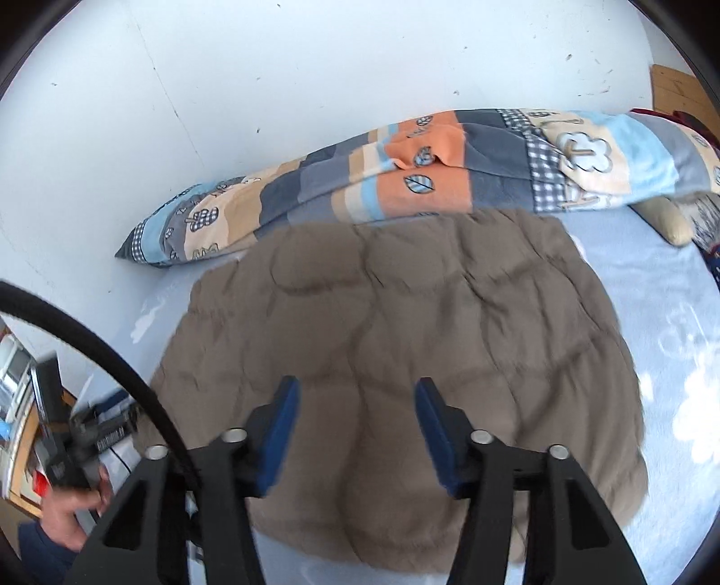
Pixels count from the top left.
The estimated depth of the surface at column 306, row 355 from the camera is twenty centimetres.
The estimated depth of the surface at column 460, row 306 from the camera is twenty centimetres.
The estimated depth of the surface at column 446, row 303 from the camera is twenty centimetres.
The estimated depth of the surface at column 241, row 296 from the camera is twenty-eight centimetres.
The estimated depth of the surface at column 117, row 302 from the camera is sixty-eight centimetres.
